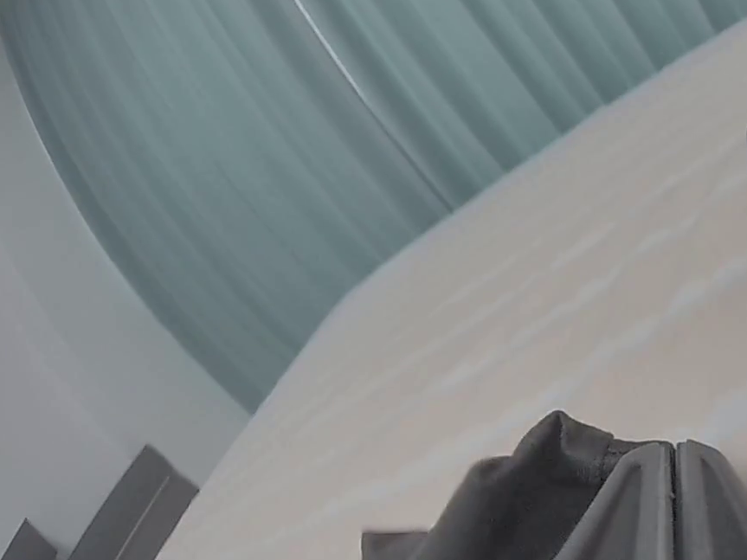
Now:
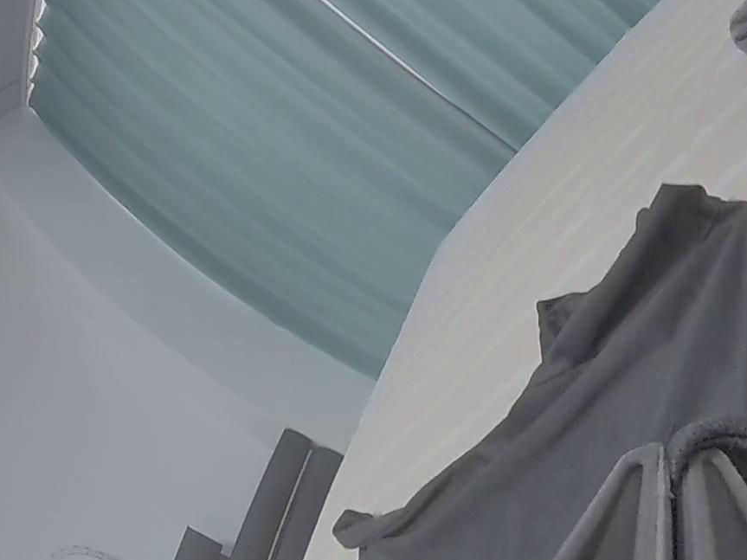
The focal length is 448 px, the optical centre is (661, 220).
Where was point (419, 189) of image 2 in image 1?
[340, 222]
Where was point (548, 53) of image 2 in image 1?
[511, 109]
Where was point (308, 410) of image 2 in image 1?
[173, 431]
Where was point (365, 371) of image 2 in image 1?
[242, 403]
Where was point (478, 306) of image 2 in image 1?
[335, 419]
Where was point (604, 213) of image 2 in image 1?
[512, 367]
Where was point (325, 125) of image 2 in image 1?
[258, 126]
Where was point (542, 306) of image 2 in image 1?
[374, 535]
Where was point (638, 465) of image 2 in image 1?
on the gripper
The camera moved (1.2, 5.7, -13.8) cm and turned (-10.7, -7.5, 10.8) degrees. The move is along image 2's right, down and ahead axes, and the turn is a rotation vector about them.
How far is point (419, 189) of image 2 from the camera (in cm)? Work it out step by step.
Same point in image 1: (340, 222)
Lens distortion: too large to triangulate
Depth by eye ≈ 161.8 cm
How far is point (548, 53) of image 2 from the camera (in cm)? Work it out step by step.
Same point in image 1: (511, 109)
Lens distortion: too large to triangulate
Depth by eye ≈ 141.5 cm
